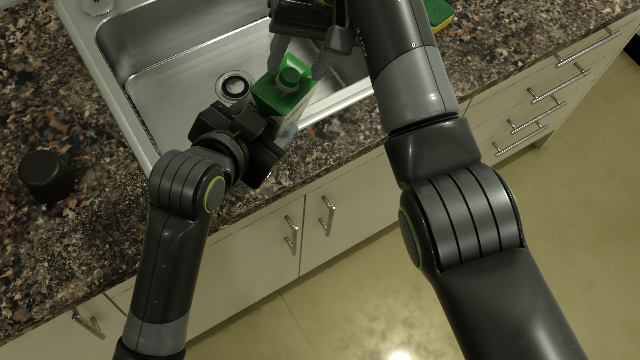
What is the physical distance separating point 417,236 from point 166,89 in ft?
3.108

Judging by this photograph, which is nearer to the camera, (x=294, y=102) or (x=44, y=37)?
(x=294, y=102)

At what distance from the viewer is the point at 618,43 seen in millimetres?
1578

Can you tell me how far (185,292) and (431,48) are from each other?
14.67 inches

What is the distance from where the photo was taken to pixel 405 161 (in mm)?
513

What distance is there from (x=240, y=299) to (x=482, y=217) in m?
1.197

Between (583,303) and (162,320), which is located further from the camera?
(583,303)

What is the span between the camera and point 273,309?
1.840 metres

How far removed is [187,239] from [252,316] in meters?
1.250

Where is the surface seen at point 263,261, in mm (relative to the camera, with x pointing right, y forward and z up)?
(-137, 1423, -198)

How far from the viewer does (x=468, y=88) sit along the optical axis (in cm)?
114.0

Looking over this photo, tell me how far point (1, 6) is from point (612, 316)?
190.3 cm

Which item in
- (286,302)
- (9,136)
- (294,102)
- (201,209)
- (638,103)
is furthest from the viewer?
(638,103)

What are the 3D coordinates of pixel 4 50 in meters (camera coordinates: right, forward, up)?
(-0.601, 1.117, 0.247)

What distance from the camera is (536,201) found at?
206.1 centimetres

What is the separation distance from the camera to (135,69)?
1309 mm

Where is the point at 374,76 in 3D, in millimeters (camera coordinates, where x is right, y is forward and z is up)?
(50, 534, 94)

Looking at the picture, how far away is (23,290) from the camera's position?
919 mm

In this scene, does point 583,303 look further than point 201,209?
Yes

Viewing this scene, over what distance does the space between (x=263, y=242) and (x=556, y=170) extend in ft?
4.215

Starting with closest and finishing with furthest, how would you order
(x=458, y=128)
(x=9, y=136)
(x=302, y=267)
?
(x=458, y=128) < (x=9, y=136) < (x=302, y=267)

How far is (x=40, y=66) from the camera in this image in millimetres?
1106

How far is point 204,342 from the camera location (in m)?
1.784
